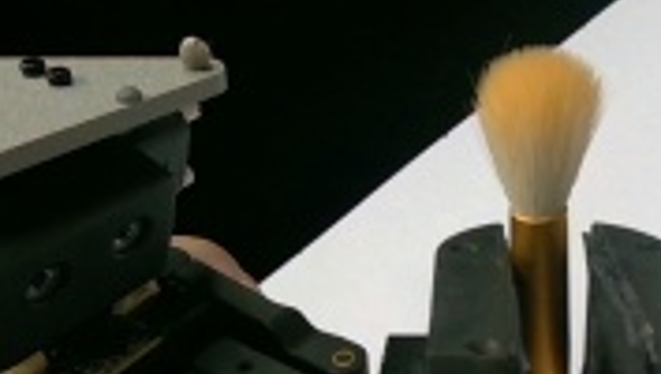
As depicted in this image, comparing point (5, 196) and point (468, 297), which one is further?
point (5, 196)

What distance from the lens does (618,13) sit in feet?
1.787

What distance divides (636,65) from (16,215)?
0.404 m

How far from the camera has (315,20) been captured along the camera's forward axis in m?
1.173

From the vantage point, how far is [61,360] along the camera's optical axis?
16.6 centimetres

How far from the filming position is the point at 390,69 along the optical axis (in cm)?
122.5

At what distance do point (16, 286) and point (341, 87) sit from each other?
1075 mm

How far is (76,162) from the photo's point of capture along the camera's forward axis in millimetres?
154

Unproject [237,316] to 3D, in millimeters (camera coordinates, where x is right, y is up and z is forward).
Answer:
(-20, -29, 185)

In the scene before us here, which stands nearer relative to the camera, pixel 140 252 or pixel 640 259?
pixel 640 259

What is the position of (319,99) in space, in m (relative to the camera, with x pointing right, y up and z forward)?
(-0.010, 0.124, 1.195)

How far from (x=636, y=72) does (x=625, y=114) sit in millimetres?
44

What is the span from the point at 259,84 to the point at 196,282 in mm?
990

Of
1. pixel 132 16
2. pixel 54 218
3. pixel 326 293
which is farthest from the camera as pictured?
pixel 132 16

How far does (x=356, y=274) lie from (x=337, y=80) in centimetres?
75.3

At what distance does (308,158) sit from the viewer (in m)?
1.209

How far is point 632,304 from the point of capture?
0.259 ft

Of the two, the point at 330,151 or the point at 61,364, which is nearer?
the point at 61,364

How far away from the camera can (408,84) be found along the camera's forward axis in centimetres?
124.1

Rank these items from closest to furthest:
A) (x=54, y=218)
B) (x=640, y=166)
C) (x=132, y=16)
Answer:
1. (x=54, y=218)
2. (x=640, y=166)
3. (x=132, y=16)

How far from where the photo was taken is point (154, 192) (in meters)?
0.157

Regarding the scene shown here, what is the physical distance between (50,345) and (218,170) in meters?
1.007

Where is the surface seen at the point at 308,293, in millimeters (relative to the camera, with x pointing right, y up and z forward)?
(-12, -65, 498)
